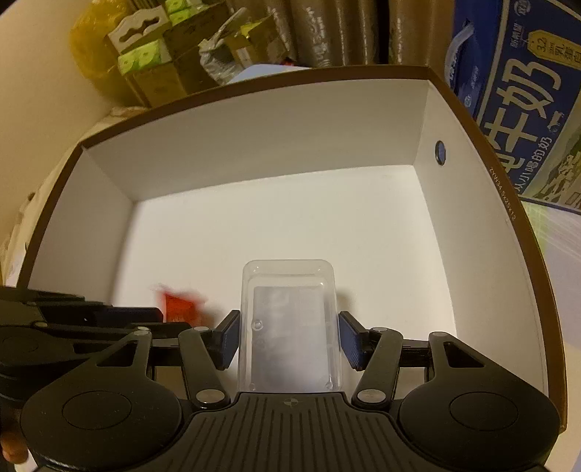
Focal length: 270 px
range to the spot at 308,32 - 120 cm
spatial distance the spot at 497,228 to the spot at 397,306 - 10 cm
the spot at 497,228 depth (from camera) - 12 cm
range to the spot at 387,99 - 20 cm
viewer distance to the spot at 397,306 - 20 cm
the spot at 295,116 depth (from camera) - 22 cm
